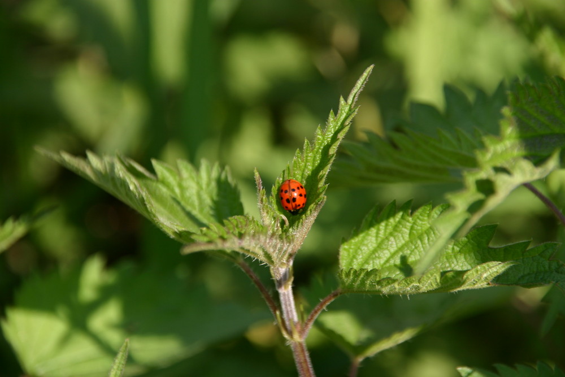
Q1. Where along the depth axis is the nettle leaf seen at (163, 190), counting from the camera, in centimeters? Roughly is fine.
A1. Approximately 17 centimeters.

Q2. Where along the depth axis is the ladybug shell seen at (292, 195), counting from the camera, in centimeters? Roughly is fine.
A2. Approximately 15 centimeters.

